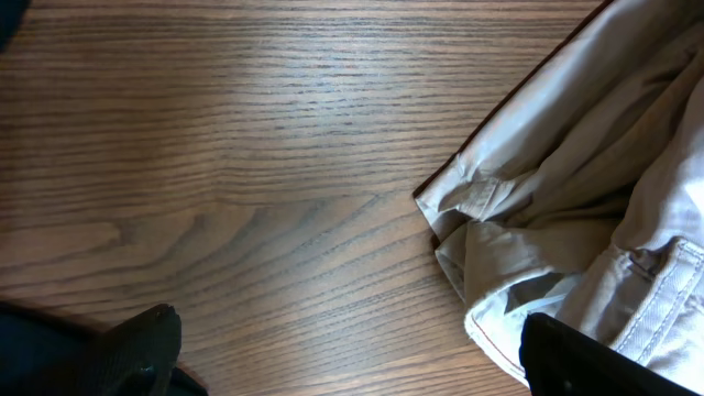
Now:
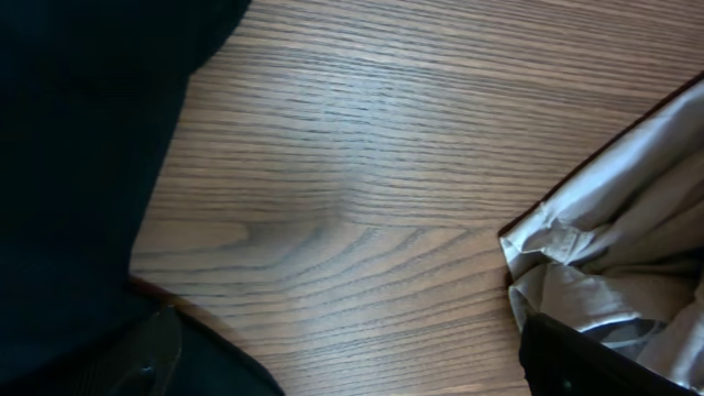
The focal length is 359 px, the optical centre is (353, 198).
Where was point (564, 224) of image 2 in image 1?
[485, 176]
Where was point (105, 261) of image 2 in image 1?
out of view
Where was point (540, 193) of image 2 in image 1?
[455, 143]
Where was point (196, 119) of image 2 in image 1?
[20, 113]
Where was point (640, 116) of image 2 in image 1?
[562, 40]
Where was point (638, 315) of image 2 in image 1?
[551, 269]
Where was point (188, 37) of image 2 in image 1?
out of view
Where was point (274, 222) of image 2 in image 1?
[146, 216]
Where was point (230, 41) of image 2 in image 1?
[32, 16]
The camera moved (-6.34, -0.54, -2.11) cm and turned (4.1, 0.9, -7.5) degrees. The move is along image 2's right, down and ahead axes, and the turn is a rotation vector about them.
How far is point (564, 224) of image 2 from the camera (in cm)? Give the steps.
Same point in image 1: (485, 176)
Lens distortion: small
Without the rotation = (485, 176) rotated by (-4.1, -0.9, 7.5) degrees = (479, 219)
Parallax in x = 479 - 564 = -85 px
Pixels from centre = 479 - 353 = 126 px
Depth = (focal length * move right - pixels from centre * move ahead) / parallax = (359 * (-6.34) - 126 * (-2.11)) / (-85) = (-2276.06 - (-265.86)) / (-85) = -2010.2 / (-85) = 23.6 cm
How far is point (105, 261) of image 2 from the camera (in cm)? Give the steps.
Same point in image 1: out of view, so can't triangulate
Depth: about 17.1 cm
